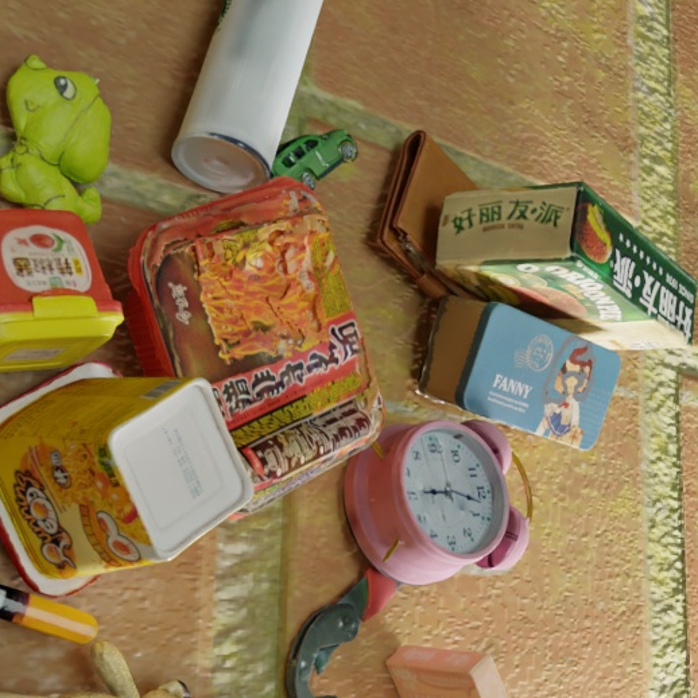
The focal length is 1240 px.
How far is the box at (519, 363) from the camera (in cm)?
96.2
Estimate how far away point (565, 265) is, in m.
0.933
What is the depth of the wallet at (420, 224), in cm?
96.9
